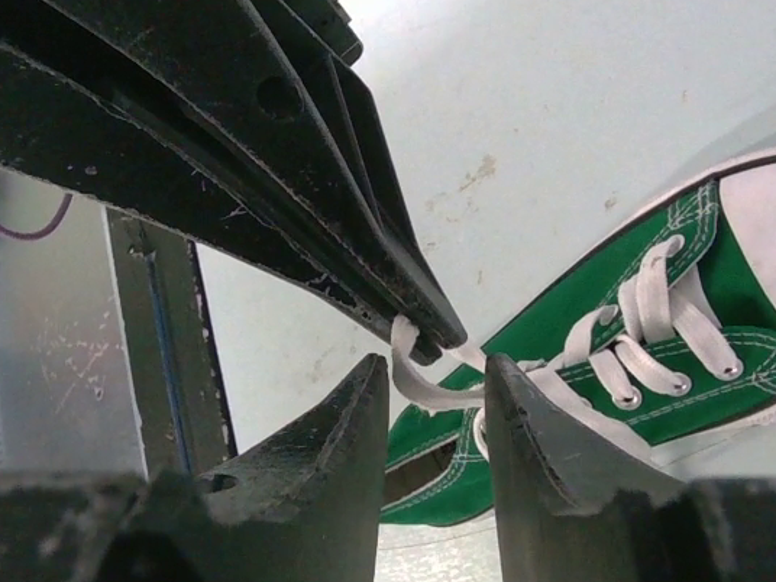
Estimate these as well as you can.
If the gripper were to line up with the shoe at (770,283), would it shift left or right?

right

How far away does the shoe at (770,283) sit from the point where this was shot?

roughly 20.1 cm

